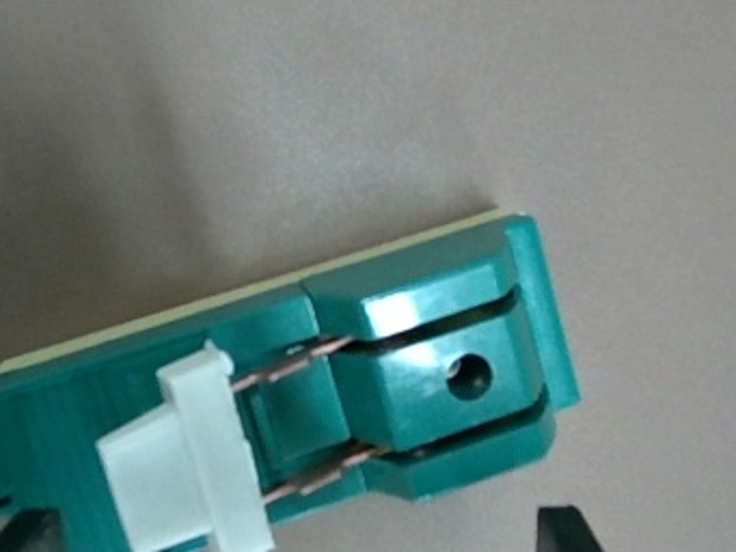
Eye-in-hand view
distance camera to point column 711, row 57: 8.2 inches
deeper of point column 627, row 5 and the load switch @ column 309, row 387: point column 627, row 5
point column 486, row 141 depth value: 7.8 inches
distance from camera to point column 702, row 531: 8.8 inches
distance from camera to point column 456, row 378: 6.4 inches
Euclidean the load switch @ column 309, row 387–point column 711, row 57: 5.2 inches
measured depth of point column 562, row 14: 7.8 inches
